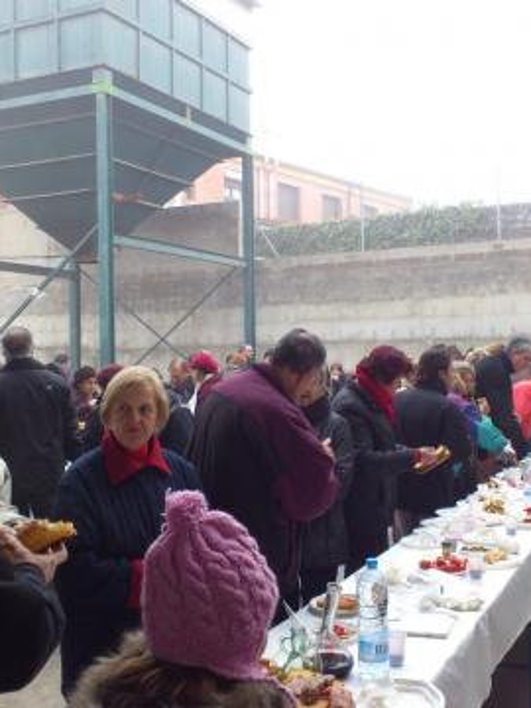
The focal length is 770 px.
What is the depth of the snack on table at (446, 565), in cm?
381.8
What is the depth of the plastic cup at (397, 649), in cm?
264.6
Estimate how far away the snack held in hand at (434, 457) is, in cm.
468.9
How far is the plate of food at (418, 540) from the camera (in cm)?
429.3
